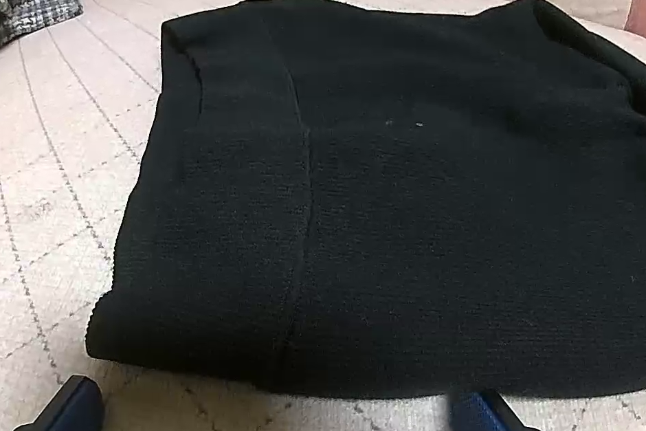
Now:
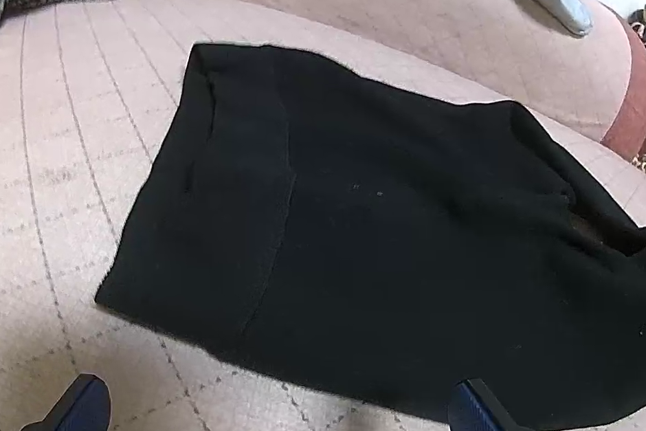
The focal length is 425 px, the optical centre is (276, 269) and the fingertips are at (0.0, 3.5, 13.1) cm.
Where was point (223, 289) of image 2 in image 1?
[249, 291]
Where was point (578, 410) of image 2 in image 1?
out of view
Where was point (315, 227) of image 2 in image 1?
[351, 181]
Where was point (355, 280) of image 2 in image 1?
[419, 233]
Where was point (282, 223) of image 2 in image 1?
[308, 186]
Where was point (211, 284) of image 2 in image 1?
[232, 289]
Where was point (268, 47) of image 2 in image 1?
[246, 3]
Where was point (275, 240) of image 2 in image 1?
[303, 210]
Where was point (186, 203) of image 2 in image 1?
[184, 194]
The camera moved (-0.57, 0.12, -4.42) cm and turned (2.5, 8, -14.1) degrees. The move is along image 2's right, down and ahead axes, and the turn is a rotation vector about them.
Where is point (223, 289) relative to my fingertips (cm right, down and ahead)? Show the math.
Match in image 1: (249, 291)
Lens distortion: small
Corrected for the turn = (249, 291) rotated by (-2.5, -8, 14.1) degrees = (182, 295)
Shift in x = 182 − 223 = -41 px
Pixels from centre = 182 − 276 = -94 px
Depth = (focal length × move right − pixels from centre × move ahead) ÷ shift = (425 × (-0.57) − (-94) × (-4.42)) ÷ (-41) = (-242.25 − 415.48) ÷ (-41) = -657.73 ÷ (-41) = 16.0 cm
Right of the camera = (x − centre x) × depth ÷ focal length = (223 − 276) × 16.0 ÷ 425 = -2.0 cm
Down from the camera = (y − centre y) × depth ÷ focal length = (289 − 269) × 16.0 ÷ 425 = 0.8 cm
From the fingertips = (right, down, depth) − fingertips = (-2.0, 0.8, 16.0) − (0.0, 3.5, 13.1) = (-2.0, -2.7, 2.9) cm
Would the fingertips close on that exact spot? no
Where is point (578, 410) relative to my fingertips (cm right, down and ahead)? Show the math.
Match in image 1: out of view, so can't triangulate
Depth by eye ≈ 15.6 cm
Right of the camera ≈ 14.3 cm
Down from the camera ≈ 6.7 cm
From the fingertips = (right, down, depth) − fingertips = (14.3, 6.7, 15.6) − (0.0, 3.5, 13.1) = (14.3, 3.2, 2.5) cm
Would the fingertips close on that exact spot? no
